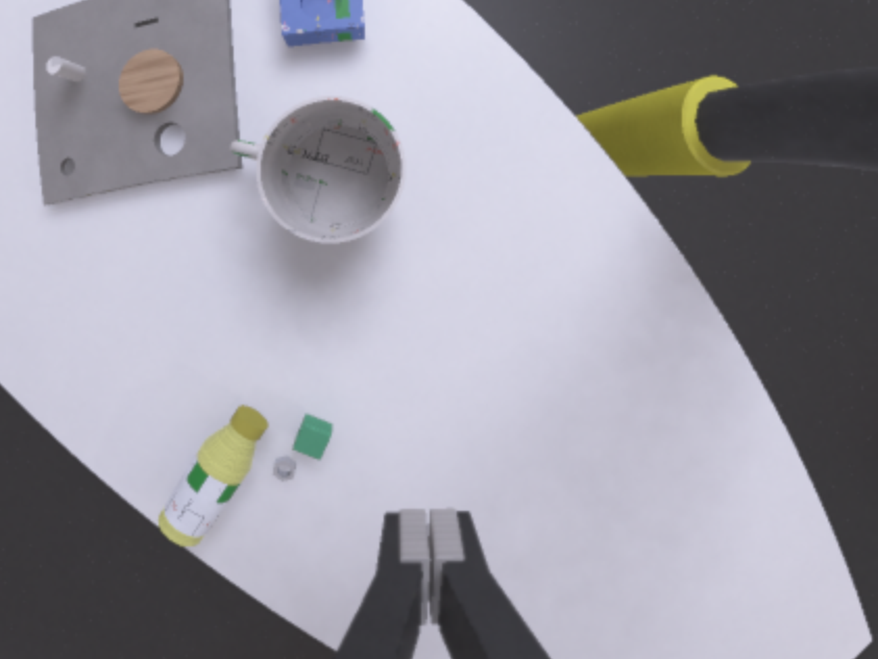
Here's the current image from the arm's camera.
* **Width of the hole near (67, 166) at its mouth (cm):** 1.5
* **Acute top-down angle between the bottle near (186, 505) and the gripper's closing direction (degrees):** 53
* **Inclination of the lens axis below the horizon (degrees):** 74
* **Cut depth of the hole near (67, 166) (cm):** 0.8
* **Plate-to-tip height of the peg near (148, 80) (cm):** 1.1
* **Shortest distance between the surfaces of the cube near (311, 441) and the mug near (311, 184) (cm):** 15.8
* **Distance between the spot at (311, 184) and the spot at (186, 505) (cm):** 28.7
